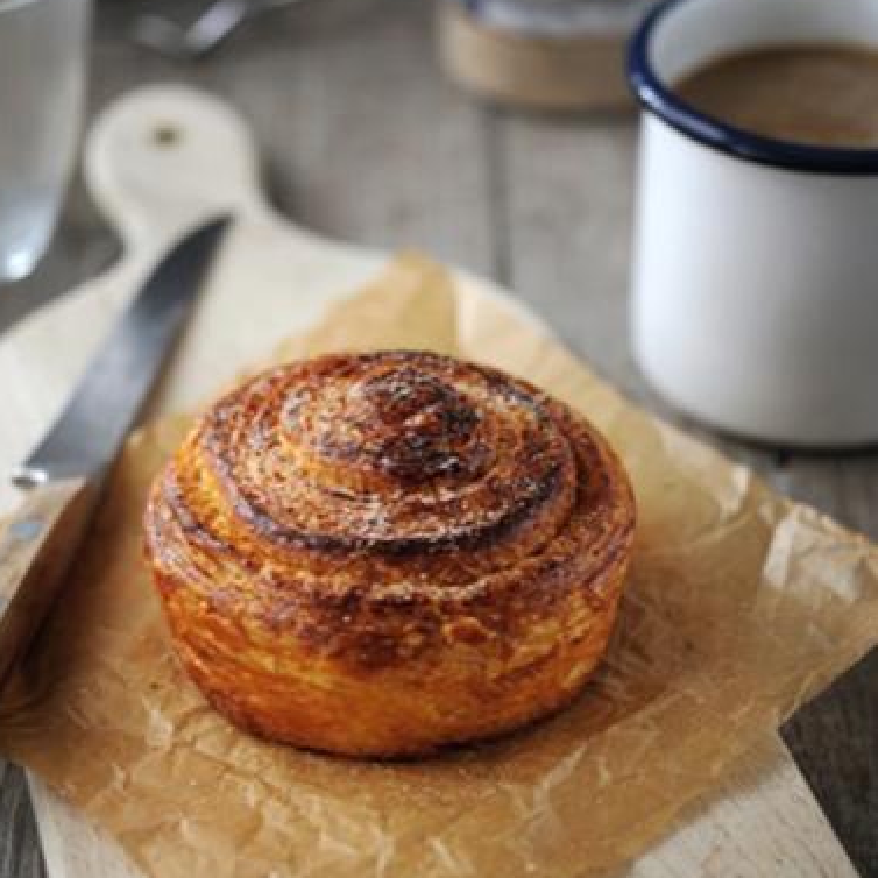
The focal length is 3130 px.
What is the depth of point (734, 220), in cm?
74.3
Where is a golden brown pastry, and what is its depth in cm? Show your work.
Pixel: (387, 553)
Edge pixels: (150, 557), (629, 548)
Apparent size = sqrt((629 - 150)^2 + (557 - 548)^2) = 479 px
Real size: about 10.1 cm
Depth = focal length * real size / apparent size = 3130 * 10.1 / 479 = 66.0 cm
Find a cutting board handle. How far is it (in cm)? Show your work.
Pixel: (171, 164)
Edge pixels: (87, 168), (257, 159)
Apparent size = sqrt((257 - 87)^2 + (168 - 159)^2) = 170 px
Real size: about 4.6 cm
Depth = focal length * real size / apparent size = 3130 * 4.6 / 170 = 84.7 cm
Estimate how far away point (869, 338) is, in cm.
75.0
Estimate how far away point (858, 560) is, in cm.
70.3
